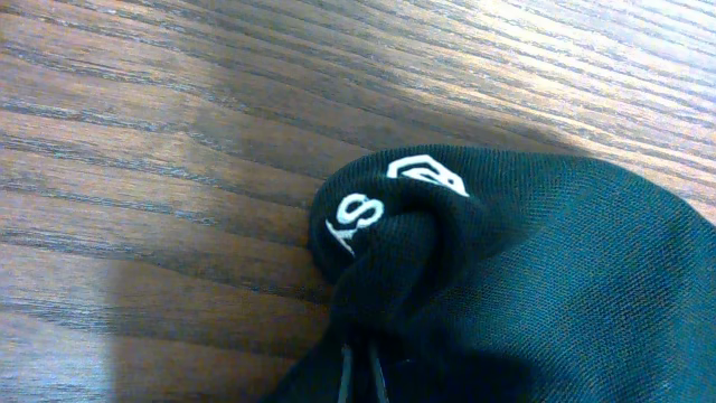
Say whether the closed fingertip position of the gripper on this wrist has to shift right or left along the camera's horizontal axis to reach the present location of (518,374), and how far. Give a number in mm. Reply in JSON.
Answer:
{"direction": "right", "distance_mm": 43}

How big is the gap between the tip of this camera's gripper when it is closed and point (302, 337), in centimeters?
1.5

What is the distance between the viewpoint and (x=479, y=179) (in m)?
0.10

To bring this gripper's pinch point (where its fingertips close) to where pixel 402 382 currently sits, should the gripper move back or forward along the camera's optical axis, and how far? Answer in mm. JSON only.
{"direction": "back", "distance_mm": 34}

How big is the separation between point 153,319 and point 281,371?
0.03 m

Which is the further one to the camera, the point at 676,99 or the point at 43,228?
the point at 676,99

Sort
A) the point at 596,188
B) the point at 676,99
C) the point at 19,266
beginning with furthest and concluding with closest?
1. the point at 676,99
2. the point at 596,188
3. the point at 19,266

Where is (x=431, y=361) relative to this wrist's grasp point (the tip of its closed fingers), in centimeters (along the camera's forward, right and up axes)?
(0.2, 2.0, -0.9)

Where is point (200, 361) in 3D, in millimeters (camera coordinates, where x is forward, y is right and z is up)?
(89, -39, -39)

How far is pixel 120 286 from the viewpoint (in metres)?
0.09

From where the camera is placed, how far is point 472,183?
10.3cm

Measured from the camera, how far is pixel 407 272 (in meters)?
0.09

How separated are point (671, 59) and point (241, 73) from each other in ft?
0.57

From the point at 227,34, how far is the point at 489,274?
0.10m

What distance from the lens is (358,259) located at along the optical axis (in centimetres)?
9.0

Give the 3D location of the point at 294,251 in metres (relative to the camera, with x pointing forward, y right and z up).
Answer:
(0.098, -0.018, -0.013)

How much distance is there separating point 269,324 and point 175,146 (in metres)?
0.05

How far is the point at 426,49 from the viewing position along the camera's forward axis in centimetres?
11.8

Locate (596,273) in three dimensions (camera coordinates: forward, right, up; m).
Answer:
(0.103, 0.067, -0.020)

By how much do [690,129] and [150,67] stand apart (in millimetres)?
201

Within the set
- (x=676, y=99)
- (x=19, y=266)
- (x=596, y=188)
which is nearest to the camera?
(x=19, y=266)

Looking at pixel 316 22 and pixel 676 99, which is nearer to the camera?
pixel 316 22

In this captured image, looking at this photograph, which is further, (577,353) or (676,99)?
(676,99)

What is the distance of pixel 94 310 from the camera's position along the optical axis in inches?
3.29

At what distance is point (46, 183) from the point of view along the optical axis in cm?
8.4

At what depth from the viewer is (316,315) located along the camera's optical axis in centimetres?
9.8
